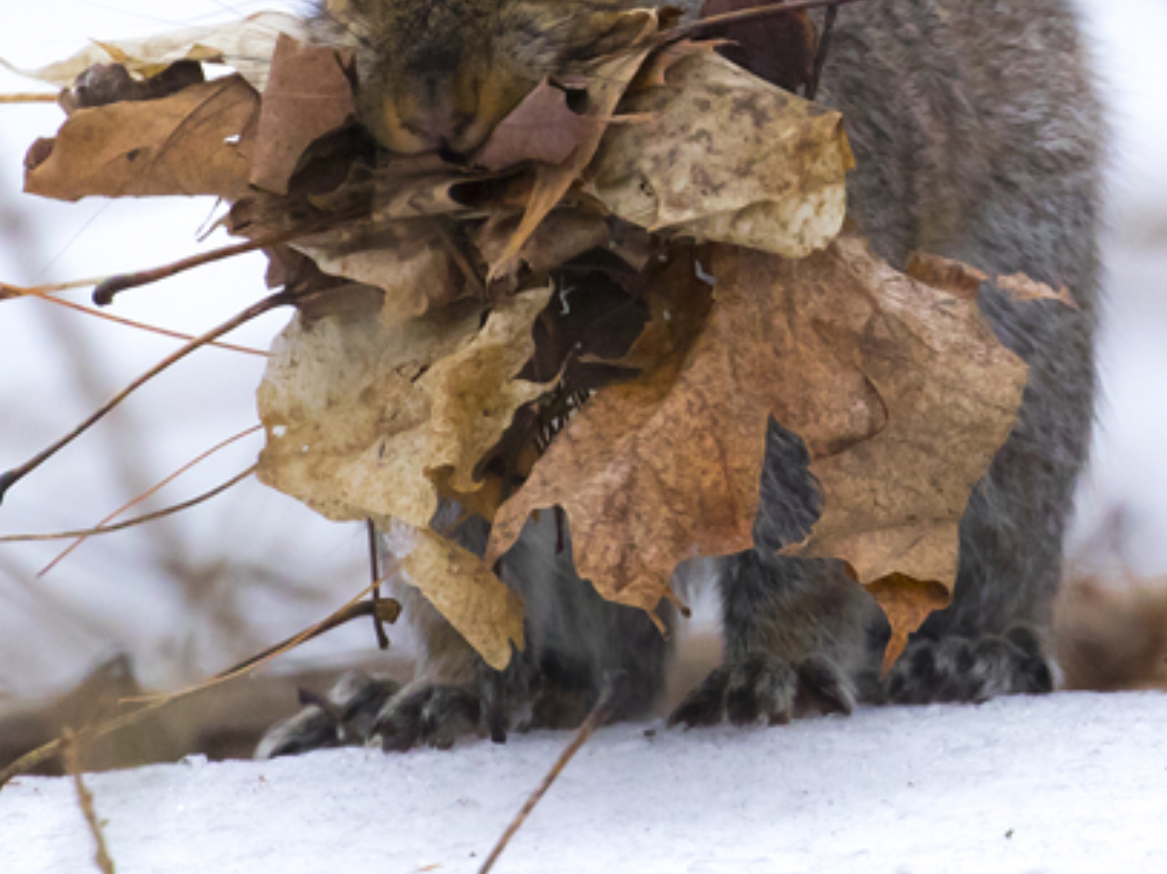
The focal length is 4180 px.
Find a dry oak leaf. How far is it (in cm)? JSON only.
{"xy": [823, 389], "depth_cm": 57.6}
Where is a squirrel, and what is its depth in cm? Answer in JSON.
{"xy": [915, 79], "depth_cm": 71.4}
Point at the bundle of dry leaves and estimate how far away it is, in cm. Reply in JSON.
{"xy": [386, 280], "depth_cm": 57.8}
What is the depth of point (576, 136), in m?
0.580
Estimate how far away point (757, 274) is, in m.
0.577
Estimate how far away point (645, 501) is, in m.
0.571
